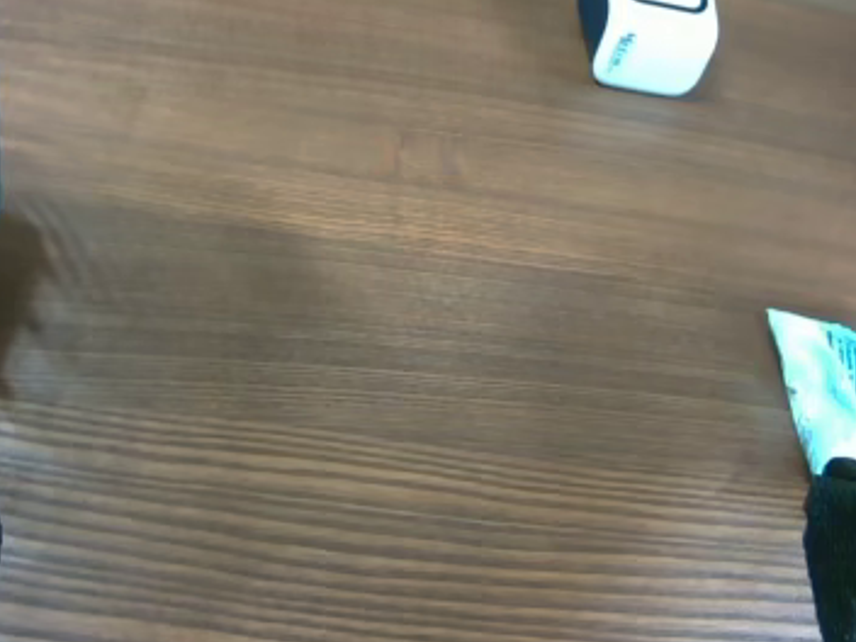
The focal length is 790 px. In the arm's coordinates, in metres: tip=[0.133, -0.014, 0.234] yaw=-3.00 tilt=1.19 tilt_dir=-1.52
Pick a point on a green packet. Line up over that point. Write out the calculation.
Green packet: at (837, 365)
Spot straight below the gripper: below the image
Gap right in the image ≈ 0.311 m
Gap up in the image ≈ 0.206 m
Image right, in the arm's axes = (cos(yaw), sin(yaw)) = (cos(-3.00), sin(-3.00)) = (-0.990, -0.141)
Image up, in the arm's axes = (-sin(yaw), cos(yaw)) = (0.141, -0.990)
Move = gap right × image right + gap up × image up = 0.311 × (-0.990, -0.141) + 0.206 × (0.141, -0.990) = (-0.279, -0.248) m
Target = tip + move = (0.133, -0.014) + (-0.279, -0.248) = (-0.146, -0.262) m
Distance to move = √((-0.279)² + (-0.248)²) = 0.373 m
Lined up to begin with (within 0.02 m)? 0.373 ≥ 0.02, so no
